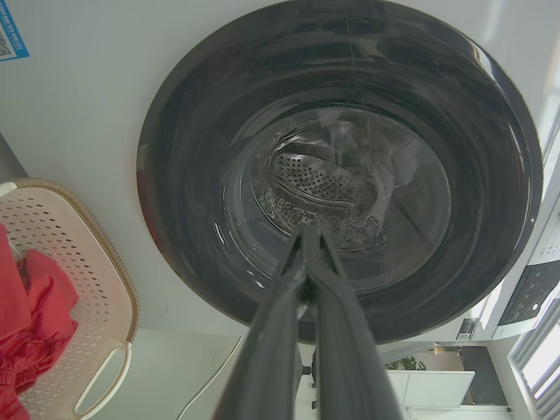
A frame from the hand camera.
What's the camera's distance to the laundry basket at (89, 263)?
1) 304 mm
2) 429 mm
2
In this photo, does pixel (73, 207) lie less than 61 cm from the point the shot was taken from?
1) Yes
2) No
1
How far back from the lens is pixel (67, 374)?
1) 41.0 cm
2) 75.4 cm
1
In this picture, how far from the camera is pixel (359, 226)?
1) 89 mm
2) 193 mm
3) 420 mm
3
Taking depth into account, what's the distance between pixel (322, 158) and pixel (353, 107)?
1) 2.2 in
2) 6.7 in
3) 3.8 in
3
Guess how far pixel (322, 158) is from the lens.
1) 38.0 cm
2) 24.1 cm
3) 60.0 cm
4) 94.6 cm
1
